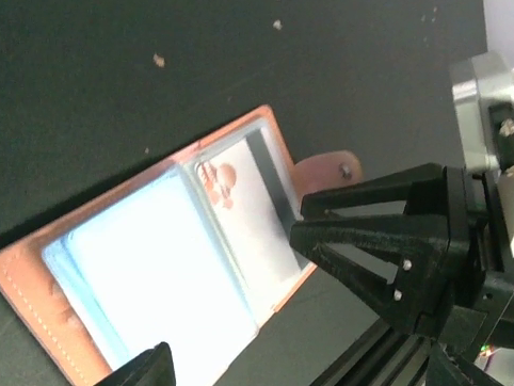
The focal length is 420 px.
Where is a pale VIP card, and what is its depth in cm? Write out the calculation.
Location: (241, 181)
Endpoints: (227, 148), (286, 291)
Span in the image = sqrt((286 - 227)^2 + (291 - 148)^2) = 155 px
Physical span ≈ 8.7 cm
Depth = focal length * physical span / span in the image = 420 * 8.7 / 155 = 23.6 cm
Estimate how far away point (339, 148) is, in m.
0.299
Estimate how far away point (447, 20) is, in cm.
48.6
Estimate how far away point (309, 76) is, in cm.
27.3
